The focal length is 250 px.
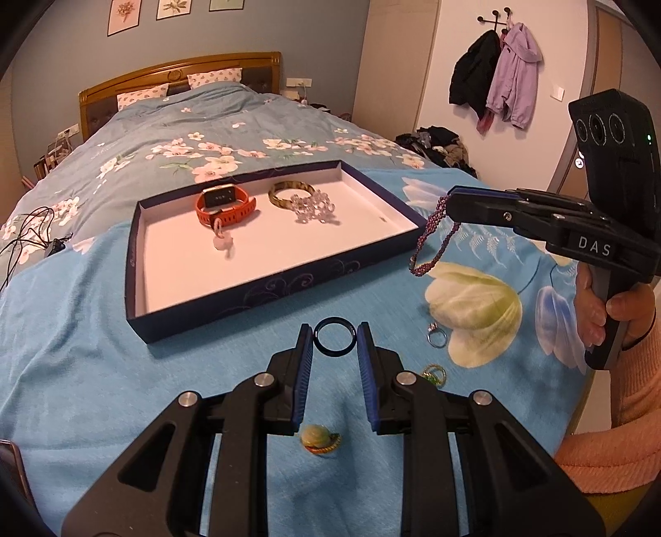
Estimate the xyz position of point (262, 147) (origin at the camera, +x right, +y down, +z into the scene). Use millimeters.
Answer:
(-235, -393, 756)

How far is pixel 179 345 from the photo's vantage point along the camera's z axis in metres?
0.16

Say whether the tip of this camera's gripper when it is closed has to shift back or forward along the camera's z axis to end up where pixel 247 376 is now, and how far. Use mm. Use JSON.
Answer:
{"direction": "forward", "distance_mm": 22}

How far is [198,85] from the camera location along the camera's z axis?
52.56 inches

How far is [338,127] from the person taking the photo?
3.373ft

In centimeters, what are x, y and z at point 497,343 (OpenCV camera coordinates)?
(15.1, 7.1, 19.1)

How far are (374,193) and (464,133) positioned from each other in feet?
5.38

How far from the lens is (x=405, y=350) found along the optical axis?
182 millimetres

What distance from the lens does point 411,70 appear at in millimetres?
1563

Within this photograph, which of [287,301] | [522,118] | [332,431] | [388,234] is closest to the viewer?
[332,431]

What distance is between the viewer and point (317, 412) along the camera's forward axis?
0.464 ft

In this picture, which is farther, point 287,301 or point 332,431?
point 287,301

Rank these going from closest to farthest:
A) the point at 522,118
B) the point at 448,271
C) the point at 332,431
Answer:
the point at 332,431 < the point at 448,271 < the point at 522,118

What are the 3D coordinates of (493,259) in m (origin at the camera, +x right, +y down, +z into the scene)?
(0.207, -0.009, 0.284)

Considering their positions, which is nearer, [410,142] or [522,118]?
[522,118]

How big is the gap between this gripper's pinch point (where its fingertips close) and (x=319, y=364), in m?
0.05

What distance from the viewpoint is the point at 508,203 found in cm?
11.9

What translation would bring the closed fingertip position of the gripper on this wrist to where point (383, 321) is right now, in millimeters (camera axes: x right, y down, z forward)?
(41, 10, 70)

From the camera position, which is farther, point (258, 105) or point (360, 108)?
point (360, 108)

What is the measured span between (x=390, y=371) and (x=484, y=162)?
5.904 ft

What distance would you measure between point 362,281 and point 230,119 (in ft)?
3.95

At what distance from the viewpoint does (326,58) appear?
1829 mm

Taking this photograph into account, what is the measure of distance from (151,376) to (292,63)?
8.239 ft

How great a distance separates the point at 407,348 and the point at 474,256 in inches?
6.82

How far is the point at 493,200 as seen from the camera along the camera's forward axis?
124 mm

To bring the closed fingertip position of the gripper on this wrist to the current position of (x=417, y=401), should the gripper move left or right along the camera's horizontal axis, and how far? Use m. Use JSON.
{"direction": "right", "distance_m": 0.026}

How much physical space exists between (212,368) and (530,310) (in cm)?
31.5
